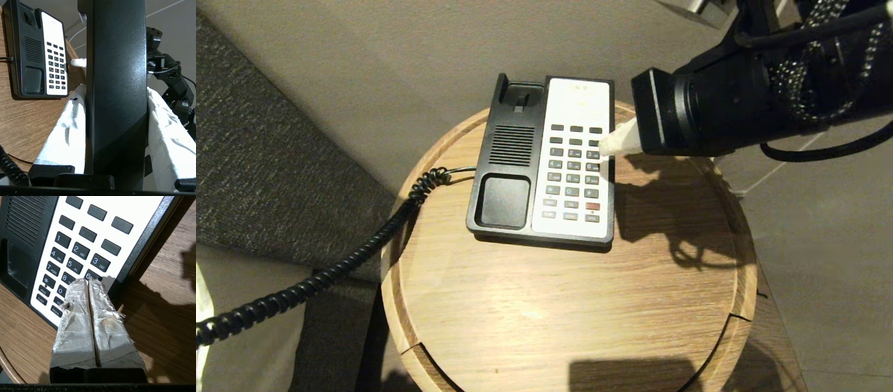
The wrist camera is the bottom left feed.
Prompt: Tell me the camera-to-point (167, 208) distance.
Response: Approx. 115 millimeters

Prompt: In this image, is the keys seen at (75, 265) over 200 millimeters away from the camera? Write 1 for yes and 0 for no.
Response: 0

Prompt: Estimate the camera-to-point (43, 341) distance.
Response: Approx. 238 millimeters

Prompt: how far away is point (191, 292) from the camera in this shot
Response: Approx. 162 millimeters

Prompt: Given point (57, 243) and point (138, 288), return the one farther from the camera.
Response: Point (138, 288)

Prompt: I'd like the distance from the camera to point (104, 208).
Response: Approx. 130 millimeters

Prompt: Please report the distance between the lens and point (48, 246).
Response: Approx. 158 millimeters

